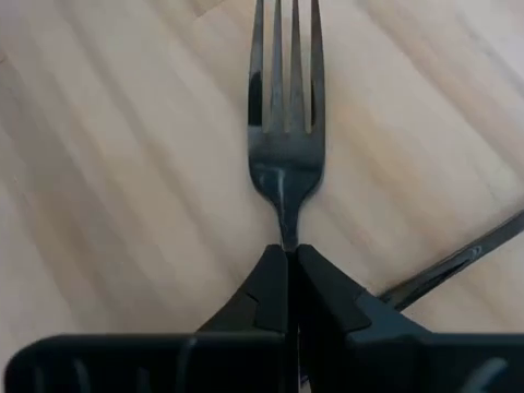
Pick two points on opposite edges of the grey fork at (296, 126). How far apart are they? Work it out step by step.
Actual span ≈ 2.5 cm
Edge pixels: (248, 126), (324, 126)
Span in pixels = 324 - 248 = 76 px
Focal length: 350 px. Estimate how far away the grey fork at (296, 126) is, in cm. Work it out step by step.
Distance from the camera = focal length × actual span / span in pixels = 350 × 2.5 / 76 = 11.5 cm
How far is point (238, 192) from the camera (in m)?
0.117
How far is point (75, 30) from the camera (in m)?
0.131
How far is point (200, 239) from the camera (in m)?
0.115
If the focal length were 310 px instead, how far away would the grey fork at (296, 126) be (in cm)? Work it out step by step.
Distance from the camera = focal length × actual span / span in pixels = 310 × 2.5 / 76 = 10.2 cm
